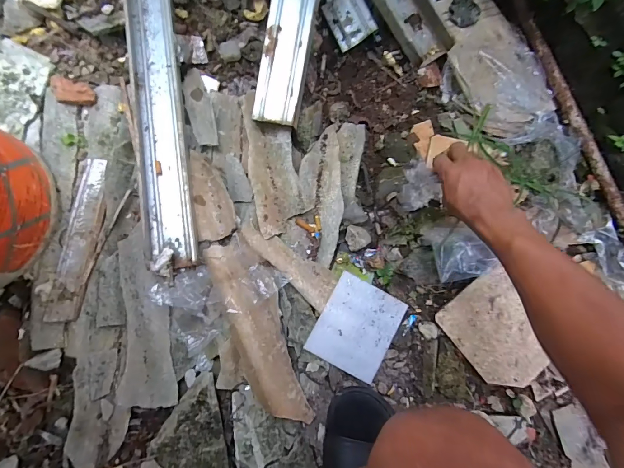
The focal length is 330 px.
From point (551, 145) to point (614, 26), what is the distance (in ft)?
0.601

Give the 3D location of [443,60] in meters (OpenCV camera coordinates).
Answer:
(0.235, -0.309, 0.584)

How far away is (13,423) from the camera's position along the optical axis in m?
0.496

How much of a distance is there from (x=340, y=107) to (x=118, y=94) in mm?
390

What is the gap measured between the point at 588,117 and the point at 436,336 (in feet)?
1.562

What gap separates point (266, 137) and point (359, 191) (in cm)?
19.4

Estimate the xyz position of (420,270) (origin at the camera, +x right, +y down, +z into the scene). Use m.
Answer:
(0.183, 0.061, 0.555)

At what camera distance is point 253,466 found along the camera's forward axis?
0.461 m

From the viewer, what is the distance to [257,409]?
49.3 cm

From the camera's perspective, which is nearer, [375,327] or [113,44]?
[375,327]

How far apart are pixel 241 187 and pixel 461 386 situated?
0.486 m

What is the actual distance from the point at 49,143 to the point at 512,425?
0.862 m

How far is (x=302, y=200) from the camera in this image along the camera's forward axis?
0.560 meters

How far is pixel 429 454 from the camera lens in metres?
0.174

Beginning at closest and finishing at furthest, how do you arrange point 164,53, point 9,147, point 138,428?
point 9,147, point 138,428, point 164,53

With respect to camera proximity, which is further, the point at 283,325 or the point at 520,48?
the point at 520,48

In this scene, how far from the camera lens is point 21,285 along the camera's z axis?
0.513 metres

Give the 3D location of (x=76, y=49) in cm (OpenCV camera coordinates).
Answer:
(-42.1, -33.0, 58.7)

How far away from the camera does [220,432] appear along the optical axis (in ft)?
1.566

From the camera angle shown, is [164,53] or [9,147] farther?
[164,53]

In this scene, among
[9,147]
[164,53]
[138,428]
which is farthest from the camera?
[164,53]

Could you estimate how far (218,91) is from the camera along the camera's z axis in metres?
0.607

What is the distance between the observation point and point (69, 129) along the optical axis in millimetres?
549
